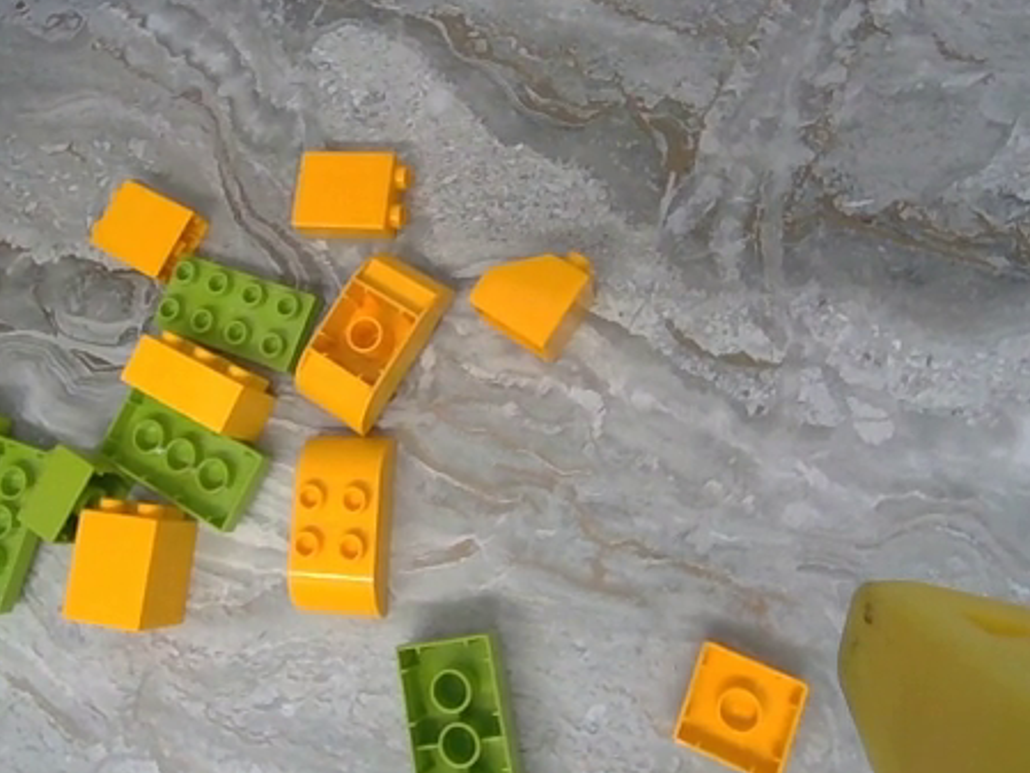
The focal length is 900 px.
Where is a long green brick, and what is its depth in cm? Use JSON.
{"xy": [462, 764], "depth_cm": 27.7}
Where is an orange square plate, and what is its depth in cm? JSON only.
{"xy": [742, 709], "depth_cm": 27.2}
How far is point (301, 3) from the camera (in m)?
0.395
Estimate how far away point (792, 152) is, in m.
0.321
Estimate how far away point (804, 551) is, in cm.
28.7
